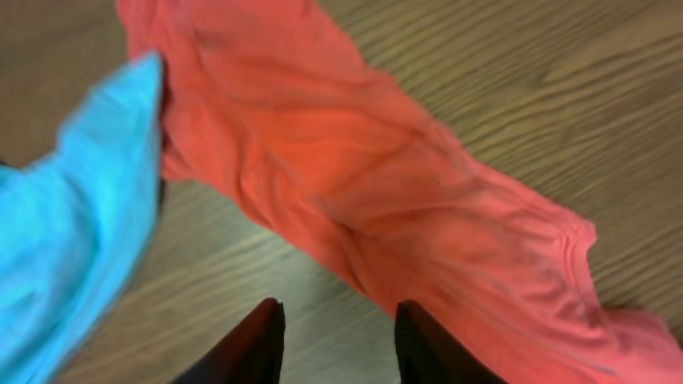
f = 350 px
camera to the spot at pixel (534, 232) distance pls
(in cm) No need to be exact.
Approx. 27 centimeters
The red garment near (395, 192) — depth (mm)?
Approx. 273 millimeters
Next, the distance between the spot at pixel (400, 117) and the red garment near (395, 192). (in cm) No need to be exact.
Approx. 6 centimeters
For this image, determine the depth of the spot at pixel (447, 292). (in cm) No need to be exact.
Approx. 27 centimeters
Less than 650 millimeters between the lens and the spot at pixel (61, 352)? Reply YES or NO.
YES
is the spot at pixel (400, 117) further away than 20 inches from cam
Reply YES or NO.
NO
